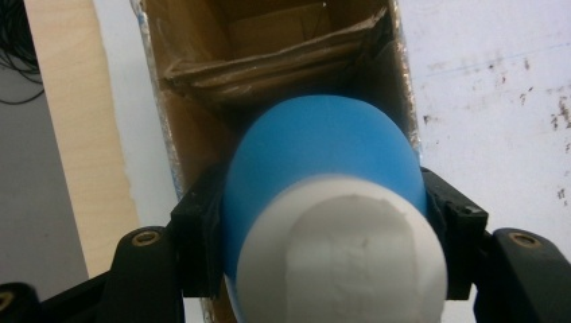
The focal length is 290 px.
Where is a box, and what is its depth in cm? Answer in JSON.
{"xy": [213, 84], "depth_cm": 16.0}
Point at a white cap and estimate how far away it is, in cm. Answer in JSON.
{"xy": [341, 263], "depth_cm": 5.4}
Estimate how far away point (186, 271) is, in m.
0.075
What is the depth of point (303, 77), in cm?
18.4
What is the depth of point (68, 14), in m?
0.319
